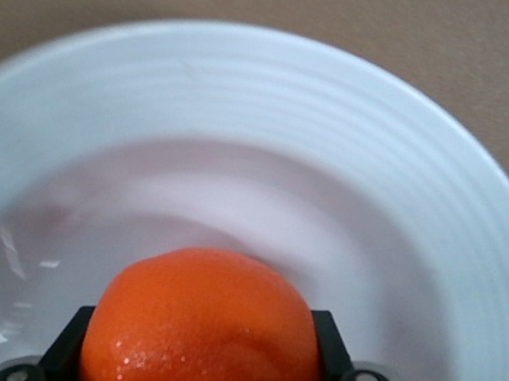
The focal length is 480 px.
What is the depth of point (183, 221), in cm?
16.2
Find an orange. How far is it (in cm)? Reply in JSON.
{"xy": [200, 358], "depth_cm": 10.7}
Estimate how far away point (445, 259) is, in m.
0.157
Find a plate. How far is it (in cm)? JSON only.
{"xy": [121, 144], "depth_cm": 15.4}
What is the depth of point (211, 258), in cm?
12.8
